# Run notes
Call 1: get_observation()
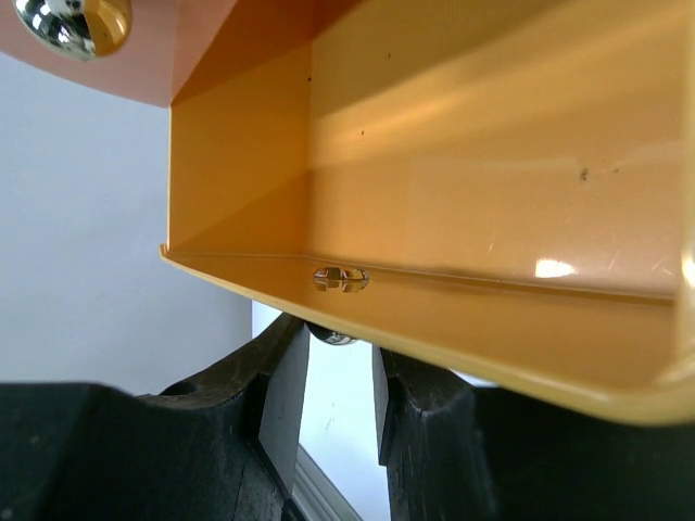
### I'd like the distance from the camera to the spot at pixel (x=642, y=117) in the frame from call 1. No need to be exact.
About 10 cm from the camera.

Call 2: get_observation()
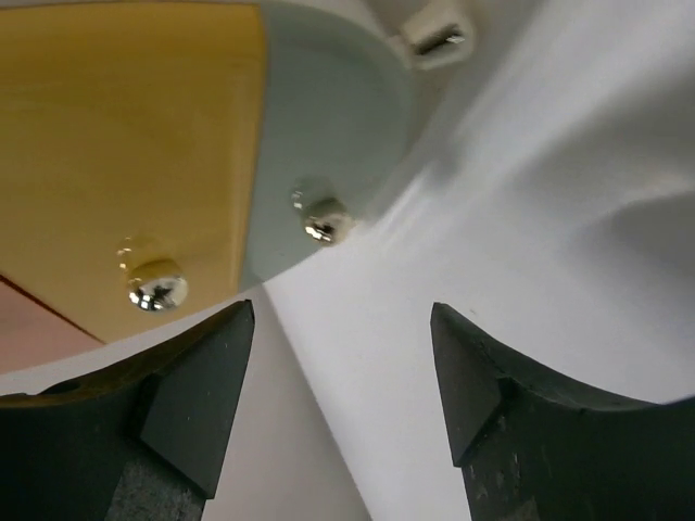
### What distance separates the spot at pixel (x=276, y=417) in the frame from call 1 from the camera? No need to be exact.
The spot at pixel (x=276, y=417) in the frame from call 1 sits about 9 cm away.

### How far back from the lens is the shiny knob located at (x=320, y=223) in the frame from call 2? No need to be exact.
19 cm or so.

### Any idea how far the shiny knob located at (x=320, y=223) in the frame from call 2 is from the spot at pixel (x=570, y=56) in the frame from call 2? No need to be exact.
Roughly 11 cm in a straight line.

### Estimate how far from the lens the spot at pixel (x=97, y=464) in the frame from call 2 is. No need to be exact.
Depth: 6 cm.

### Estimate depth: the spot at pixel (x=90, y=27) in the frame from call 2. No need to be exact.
Maybe 8 cm.

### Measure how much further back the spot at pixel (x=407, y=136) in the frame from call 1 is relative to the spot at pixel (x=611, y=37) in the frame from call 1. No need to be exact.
Roughly 6 cm.

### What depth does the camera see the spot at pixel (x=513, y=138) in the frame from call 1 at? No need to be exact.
Roughly 13 cm.

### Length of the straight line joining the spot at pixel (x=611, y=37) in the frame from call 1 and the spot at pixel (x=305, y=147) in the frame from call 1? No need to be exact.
16 cm

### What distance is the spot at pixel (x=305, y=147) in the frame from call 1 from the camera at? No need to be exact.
23 cm from the camera.

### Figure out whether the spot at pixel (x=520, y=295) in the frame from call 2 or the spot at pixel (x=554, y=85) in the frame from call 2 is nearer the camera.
That's the spot at pixel (x=554, y=85) in the frame from call 2.

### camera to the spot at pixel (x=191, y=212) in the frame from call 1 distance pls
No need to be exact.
Somewhere near 21 cm.

